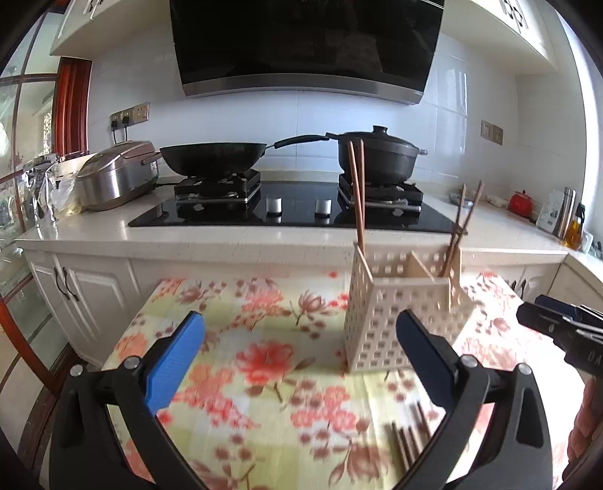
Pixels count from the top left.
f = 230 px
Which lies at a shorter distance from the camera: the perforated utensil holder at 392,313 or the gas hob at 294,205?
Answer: The perforated utensil holder
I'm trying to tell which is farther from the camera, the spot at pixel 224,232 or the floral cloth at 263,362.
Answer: The spot at pixel 224,232
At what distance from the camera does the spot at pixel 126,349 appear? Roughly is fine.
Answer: 25 cm
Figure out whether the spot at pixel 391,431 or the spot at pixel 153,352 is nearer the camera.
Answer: The spot at pixel 153,352
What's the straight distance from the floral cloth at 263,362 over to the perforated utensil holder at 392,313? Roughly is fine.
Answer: 17 cm
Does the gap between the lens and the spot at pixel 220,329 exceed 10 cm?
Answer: Yes
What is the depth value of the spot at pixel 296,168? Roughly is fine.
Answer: 90 cm
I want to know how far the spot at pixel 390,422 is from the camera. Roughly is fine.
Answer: 19 cm
